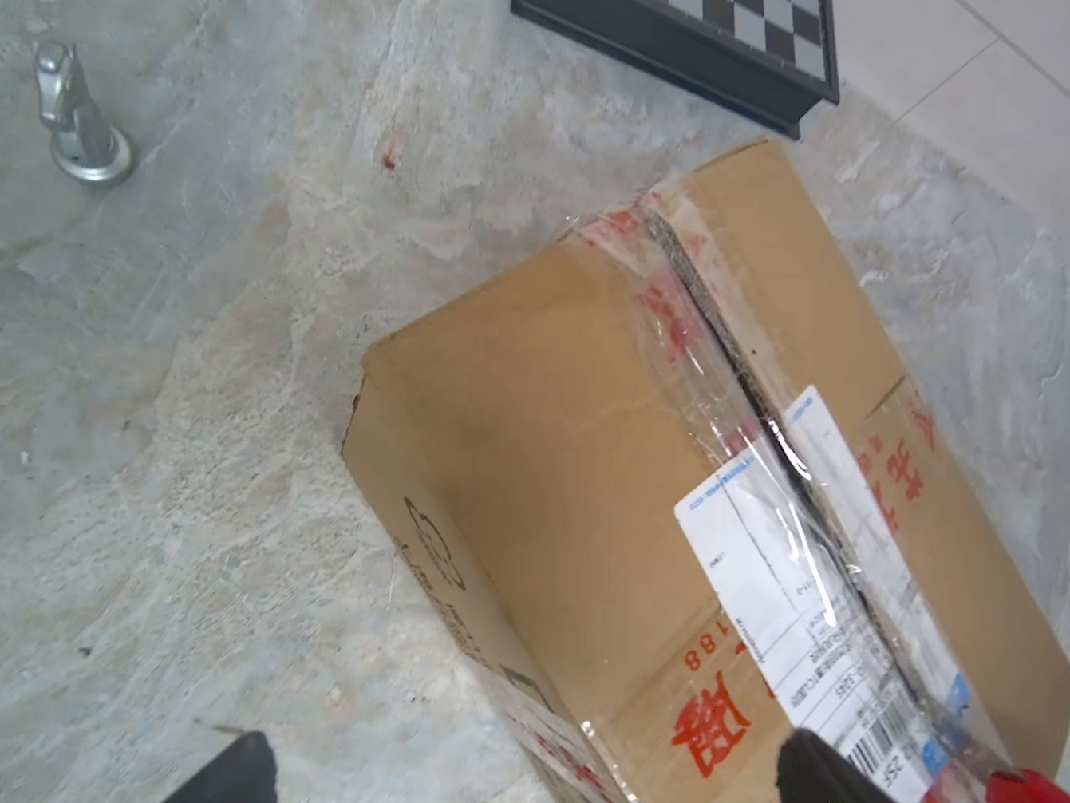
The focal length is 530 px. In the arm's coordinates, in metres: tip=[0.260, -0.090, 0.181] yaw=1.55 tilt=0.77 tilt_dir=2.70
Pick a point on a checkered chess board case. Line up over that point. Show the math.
Checkered chess board case: at (680, 17)
Going straight down, the gripper lands at: (381, 650)
Gap right in the image ≈ 0.166 m
Gap up in the image ≈ 0.368 m
Image right, in the arm's axes = (cos(yaw), sin(yaw)) = (cos(1.55), sin(1.55)) = (0.021, 1.000)
Image up, in the arm's axes = (-sin(yaw), cos(yaw)) = (-1.000, 0.021)
Move = gap right × image right + gap up × image up = 0.166 × (0.021, 1.000) + 0.368 × (-1.000, 0.021) = (-0.365, 0.174) m
Target = tip + move = (0.260, -0.090) + (-0.365, 0.174) = (-0.105, 0.084) m
Length of the move = √((-0.365)² + 0.174²) = 0.404 m
Lined up before moving (within 0.02 m)? 0.404 ≥ 0.02, so no
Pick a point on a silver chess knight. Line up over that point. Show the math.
Silver chess knight: at (74, 116)
Going straight down, the gripper lands at: (381, 650)
Gap right in the image ≈ -0.135 m
Gap up in the image ≈ 0.200 m
Image right, in the arm's axes = (cos(yaw), sin(yaw)) = (cos(1.55), sin(1.55)) = (0.021, 1.000)
Image up, in the arm's axes = (-sin(yaw), cos(yaw)) = (-1.000, 0.021)
Move = gap right × image right + gap up × image up = -0.135 × (0.021, 1.000) + 0.200 × (-1.000, 0.021) = (-0.203, -0.131) m
Target = tip + move = (0.260, -0.090) + (-0.203, -0.131) = (0.057, -0.221) m
Length of the move = √((-0.203)² + (-0.131)²) = 0.242 m
Lined up before moving (within 0.02 m)? 0.242 ≥ 0.02, so no
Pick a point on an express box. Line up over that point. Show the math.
Express box: at (571, 455)
Going straight down, the gripper lands at: (381, 650)
Gap right in the image ≈ 0.041 m
Gap up in the image ≈ 0.066 m
Image right, in the arm's axes = (cos(yaw), sin(yaw)) = (cos(1.55), sin(1.55)) = (0.021, 1.000)
Image up, in the arm's axes = (-sin(yaw), cos(yaw)) = (-1.000, 0.021)
Move = gap right × image right + gap up × image up = 0.041 × (0.021, 1.000) + 0.066 × (-1.000, 0.021) = (-0.065, 0.042) m
Target = tip + move = (0.260, -0.090) + (-0.065, 0.042) = (0.195, -0.048) m
Length of the move = √((-0.065)² + 0.042²) = 0.077 m
Lined up before moving (within 0.02 m)? 0.077 ≥ 0.02, so no
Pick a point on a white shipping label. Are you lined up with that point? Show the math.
White shipping label: at (745, 555)
Going straight down, the gripper lands at: (381, 650)
Gap right in the image ≈ 0.105 m
Gap up in the image ≈ 0.036 m
Image right, in the arm's axes = (cos(yaw), sin(yaw)) = (cos(1.55), sin(1.55)) = (0.021, 1.000)
Image up, in the arm's axes = (-sin(yaw), cos(yaw)) = (-1.000, 0.021)
Move = gap right × image right + gap up × image up = 0.105 × (0.021, 1.000) + 0.036 × (-1.000, 0.021) = (-0.034, 0.106) m
Target = tip + move = (0.260, -0.090) + (-0.034, 0.106) = (0.226, 0.016) m
Length of the move = √((-0.034)² + 0.106²) = 0.111 m
Lined up (within 0.02 m)? 0.111 ≥ 0.02, so no
